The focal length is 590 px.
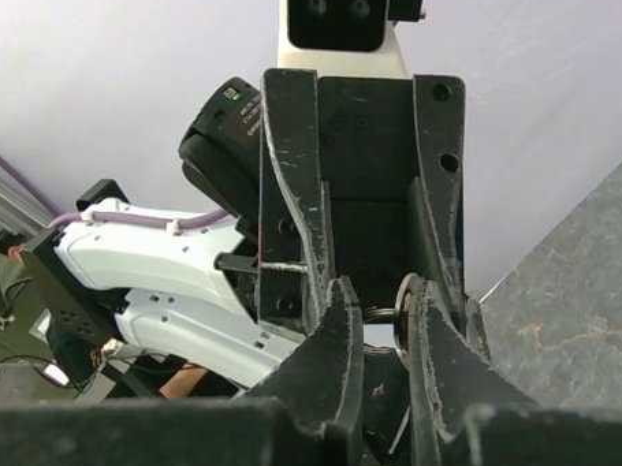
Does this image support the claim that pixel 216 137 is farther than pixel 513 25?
No

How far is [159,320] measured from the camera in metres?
0.529

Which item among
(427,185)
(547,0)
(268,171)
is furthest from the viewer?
(547,0)

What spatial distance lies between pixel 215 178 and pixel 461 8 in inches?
18.78

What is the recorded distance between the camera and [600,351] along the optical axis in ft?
1.503

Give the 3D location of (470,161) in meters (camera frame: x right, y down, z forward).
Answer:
(0.206, -0.091, 0.737)

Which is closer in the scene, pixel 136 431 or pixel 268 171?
pixel 136 431

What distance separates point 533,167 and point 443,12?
0.734ft

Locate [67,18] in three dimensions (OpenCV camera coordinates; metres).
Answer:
(-0.288, -0.258, 0.753)

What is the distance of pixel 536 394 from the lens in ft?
1.633

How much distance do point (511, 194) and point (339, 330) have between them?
0.690 metres

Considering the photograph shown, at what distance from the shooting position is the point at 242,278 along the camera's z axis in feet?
1.282

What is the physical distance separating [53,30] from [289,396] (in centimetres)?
79.3

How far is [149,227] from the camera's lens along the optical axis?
47.2 cm

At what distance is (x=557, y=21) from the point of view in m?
0.663

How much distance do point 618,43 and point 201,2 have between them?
501 mm

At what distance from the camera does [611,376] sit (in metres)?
0.428

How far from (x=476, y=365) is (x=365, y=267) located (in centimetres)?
14.2

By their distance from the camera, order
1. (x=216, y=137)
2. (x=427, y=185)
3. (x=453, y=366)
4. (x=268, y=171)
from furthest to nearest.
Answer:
1. (x=216, y=137)
2. (x=268, y=171)
3. (x=427, y=185)
4. (x=453, y=366)

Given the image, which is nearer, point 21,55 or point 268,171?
point 268,171

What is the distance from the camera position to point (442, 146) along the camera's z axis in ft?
0.714

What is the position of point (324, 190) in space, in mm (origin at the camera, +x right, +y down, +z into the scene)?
(5, -15, 205)

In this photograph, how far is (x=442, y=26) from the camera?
68.7cm
